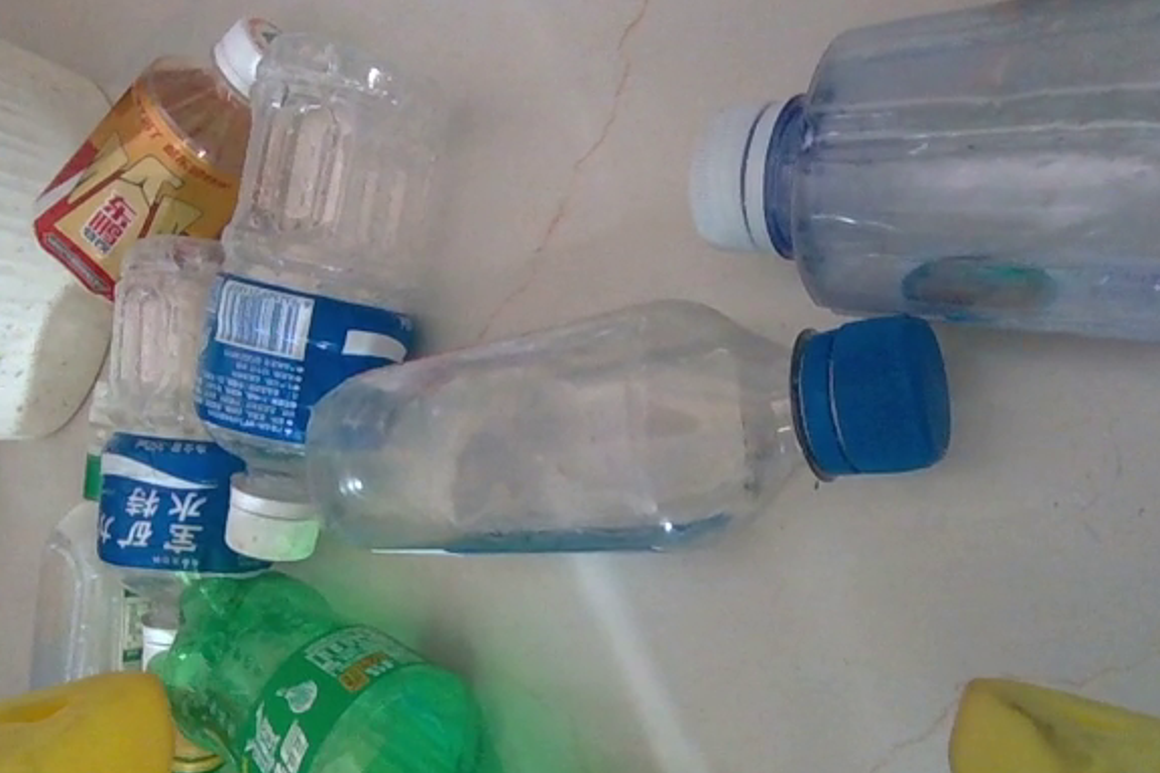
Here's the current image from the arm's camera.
What gripper opening do I need for the blue-capped bottle at pixel (642, 426)? Report lengths in centimeters. Just the number.
Answer: 5.1
What's the distance from my viewpoint to the blue-capped bottle at pixel (642, 426)? Report lengths in centimeters. Just the number.
Answer: 16.3
